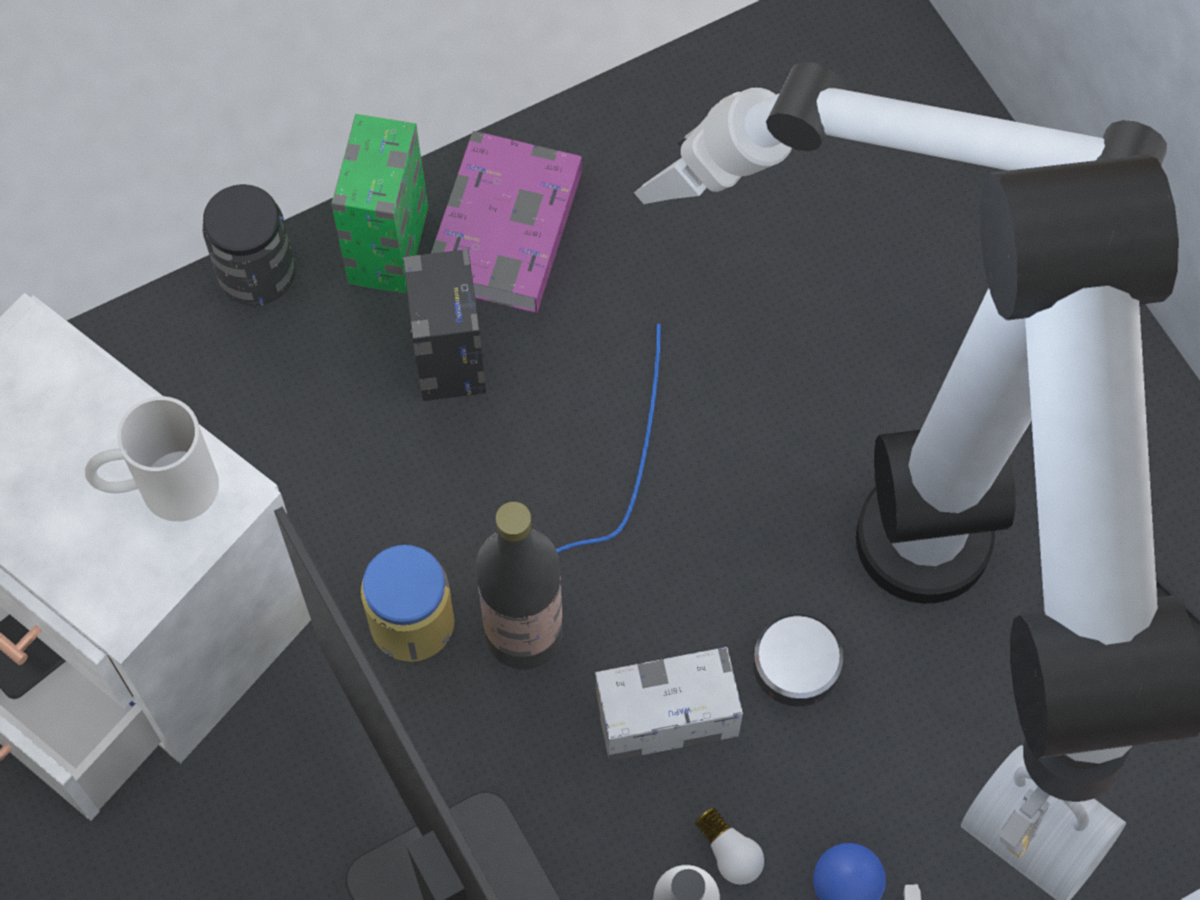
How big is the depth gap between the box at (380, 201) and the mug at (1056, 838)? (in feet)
about 1.3 feet

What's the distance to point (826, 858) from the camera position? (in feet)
about 7.0 feet

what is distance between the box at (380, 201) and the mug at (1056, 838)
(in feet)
about 2.9 feet

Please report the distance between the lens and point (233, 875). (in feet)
about 7.2 feet

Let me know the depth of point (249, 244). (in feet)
about 7.6 feet

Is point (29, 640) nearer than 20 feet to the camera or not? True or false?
true

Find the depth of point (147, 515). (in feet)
about 6.6 feet

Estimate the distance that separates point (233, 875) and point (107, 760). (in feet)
about 0.5 feet

